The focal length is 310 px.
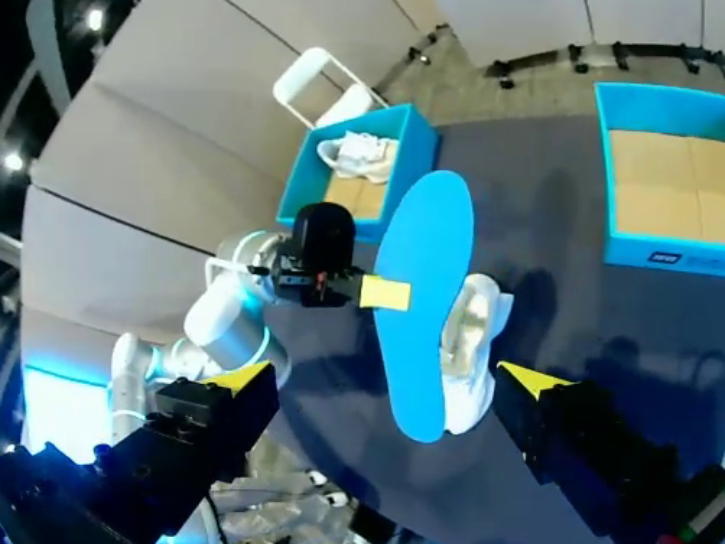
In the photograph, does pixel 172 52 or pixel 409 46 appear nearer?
pixel 172 52

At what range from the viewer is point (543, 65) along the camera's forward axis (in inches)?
51.01

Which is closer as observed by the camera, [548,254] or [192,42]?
[548,254]

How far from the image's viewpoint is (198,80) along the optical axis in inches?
53.66

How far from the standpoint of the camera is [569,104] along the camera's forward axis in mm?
1170

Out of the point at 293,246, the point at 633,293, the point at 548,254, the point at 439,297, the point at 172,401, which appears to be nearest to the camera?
the point at 172,401

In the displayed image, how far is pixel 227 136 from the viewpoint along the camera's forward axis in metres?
1.68

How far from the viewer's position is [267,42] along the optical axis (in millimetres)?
1455

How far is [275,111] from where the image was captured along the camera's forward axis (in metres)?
1.79

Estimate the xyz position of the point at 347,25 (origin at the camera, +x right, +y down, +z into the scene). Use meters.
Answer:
(-0.146, -1.706, 1.602)

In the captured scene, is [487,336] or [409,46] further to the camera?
[409,46]

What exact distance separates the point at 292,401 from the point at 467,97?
1882mm

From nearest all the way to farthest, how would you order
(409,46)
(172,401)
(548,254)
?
1. (172,401)
2. (548,254)
3. (409,46)

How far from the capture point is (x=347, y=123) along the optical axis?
2.421 feet

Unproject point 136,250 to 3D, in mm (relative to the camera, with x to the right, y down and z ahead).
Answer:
(-1217, -96, 1299)

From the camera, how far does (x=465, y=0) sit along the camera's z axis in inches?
40.26

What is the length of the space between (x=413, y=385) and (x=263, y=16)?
2.11m

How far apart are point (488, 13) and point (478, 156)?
1.25 meters

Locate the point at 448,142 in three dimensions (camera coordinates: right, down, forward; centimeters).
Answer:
(21.1, -32.3, 68.7)

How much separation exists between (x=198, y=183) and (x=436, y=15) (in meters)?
2.15

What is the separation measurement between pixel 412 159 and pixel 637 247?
19.06 inches

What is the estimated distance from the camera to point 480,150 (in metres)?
0.62

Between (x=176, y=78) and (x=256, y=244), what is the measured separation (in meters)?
1.70
